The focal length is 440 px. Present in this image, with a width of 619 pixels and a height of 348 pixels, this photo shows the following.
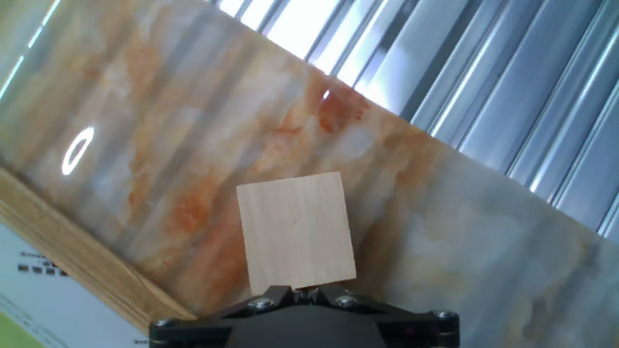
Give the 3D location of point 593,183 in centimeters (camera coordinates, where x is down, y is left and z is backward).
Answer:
(1.0, -20.2, -31.6)

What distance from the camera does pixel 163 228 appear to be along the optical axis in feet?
0.968

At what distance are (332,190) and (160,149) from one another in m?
0.138

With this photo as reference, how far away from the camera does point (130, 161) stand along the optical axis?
0.977 ft

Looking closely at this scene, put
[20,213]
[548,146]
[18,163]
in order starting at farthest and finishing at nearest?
[548,146]
[18,163]
[20,213]

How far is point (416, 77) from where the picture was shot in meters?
0.317

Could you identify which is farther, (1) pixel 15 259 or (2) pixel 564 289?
(2) pixel 564 289

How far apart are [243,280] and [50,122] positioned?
0.554 ft

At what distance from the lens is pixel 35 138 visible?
296 mm

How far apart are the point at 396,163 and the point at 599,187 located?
0.487 ft

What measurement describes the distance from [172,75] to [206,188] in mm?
83

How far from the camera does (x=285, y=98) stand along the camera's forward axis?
307mm

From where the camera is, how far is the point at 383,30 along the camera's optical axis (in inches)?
12.55

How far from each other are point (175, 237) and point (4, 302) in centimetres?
10.0

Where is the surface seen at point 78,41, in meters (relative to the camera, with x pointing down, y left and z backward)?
(-0.089, 0.161, -0.304)

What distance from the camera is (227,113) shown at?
0.998ft

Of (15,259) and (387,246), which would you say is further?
(387,246)

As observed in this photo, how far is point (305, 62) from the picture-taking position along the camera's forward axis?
311 mm

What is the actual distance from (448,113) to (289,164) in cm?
12.0

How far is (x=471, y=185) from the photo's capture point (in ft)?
1.012

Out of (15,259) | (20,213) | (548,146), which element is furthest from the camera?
(548,146)

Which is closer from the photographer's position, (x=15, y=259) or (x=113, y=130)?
(x=15, y=259)

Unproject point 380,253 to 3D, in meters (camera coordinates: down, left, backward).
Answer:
(0.058, -0.047, -0.301)
